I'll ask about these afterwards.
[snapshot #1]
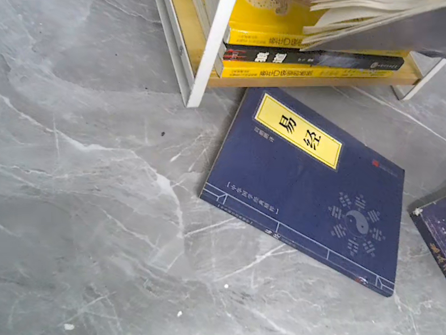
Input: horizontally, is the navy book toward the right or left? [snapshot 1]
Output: Right
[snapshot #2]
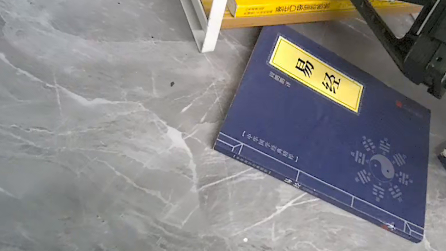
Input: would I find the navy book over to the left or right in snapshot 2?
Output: Right
